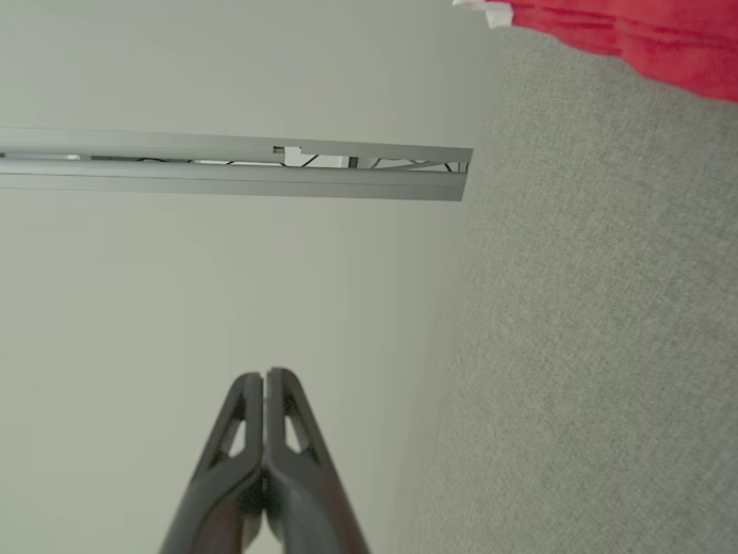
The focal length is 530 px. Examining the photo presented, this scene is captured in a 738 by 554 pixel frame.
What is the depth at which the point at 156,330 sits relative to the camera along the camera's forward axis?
0.704m

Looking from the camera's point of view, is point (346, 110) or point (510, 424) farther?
point (346, 110)

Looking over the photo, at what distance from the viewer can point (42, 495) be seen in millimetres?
796

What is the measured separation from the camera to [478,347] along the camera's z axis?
0.357m

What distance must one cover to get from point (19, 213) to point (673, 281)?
694 millimetres

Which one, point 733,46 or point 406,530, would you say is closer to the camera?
point 733,46

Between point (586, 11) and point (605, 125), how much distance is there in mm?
84

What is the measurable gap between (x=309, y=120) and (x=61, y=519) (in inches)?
31.66

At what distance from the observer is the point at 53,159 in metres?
0.631

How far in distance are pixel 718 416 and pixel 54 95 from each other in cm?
70.9

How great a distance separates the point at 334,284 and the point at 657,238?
555 mm

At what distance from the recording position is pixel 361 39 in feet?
2.173

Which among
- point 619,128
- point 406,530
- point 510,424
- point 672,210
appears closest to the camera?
point 672,210

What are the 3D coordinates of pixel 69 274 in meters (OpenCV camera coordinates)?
(-0.404, -0.008, 0.656)

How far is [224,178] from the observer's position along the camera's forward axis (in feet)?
2.161

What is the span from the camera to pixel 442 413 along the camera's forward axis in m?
0.420

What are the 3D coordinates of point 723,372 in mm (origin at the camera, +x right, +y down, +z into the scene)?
(106, 30, 179)

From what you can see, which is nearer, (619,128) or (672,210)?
(672,210)

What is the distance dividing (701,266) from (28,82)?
704mm

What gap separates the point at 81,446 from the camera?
2.533 ft

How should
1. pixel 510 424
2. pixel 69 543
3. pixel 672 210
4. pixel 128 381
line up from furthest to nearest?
1. pixel 69 543
2. pixel 128 381
3. pixel 510 424
4. pixel 672 210

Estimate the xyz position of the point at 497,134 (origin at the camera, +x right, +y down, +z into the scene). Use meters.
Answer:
(0.080, -0.091, 0.376)

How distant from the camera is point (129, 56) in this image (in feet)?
2.027
